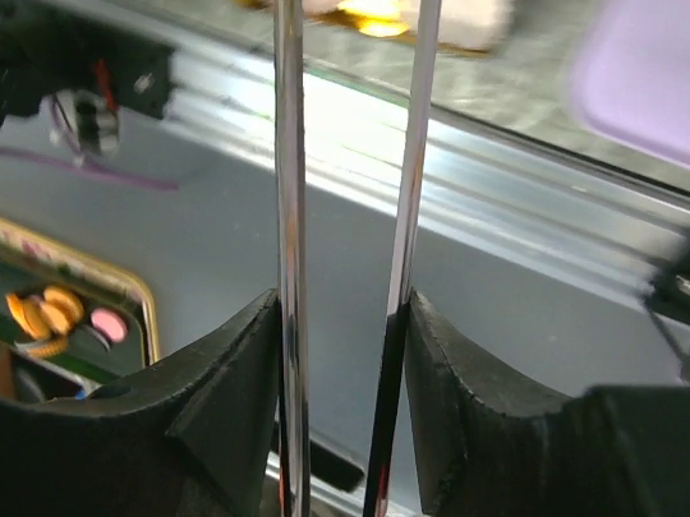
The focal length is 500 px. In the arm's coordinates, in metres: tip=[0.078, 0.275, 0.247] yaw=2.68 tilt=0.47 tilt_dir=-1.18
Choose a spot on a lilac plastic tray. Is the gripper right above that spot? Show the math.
Lilac plastic tray: pixel (667, 67)
Spot straight below the gripper: (483, 86)
Gap right in the image ≈ 0.105 m
Gap up in the image ≈ 0.021 m
Image right, in the arm's axes = (cos(yaw), sin(yaw)) = (cos(2.68), sin(2.68)) = (-0.895, 0.445)
Image up, in the arm's axes = (-sin(yaw), cos(yaw)) = (-0.445, -0.895)
Move = gap right × image right + gap up × image up = 0.105 × (-0.895, 0.445) + 0.021 × (-0.445, -0.895) = (-0.103, 0.028) m
Goal = tip + move = (0.078, 0.275) + (-0.103, 0.028) = (-0.025, 0.303) m
Distance to move = √((-0.103)² + 0.028²) = 0.107 m
Lined up (within 0.02 m)? 0.107 ≥ 0.02, so no
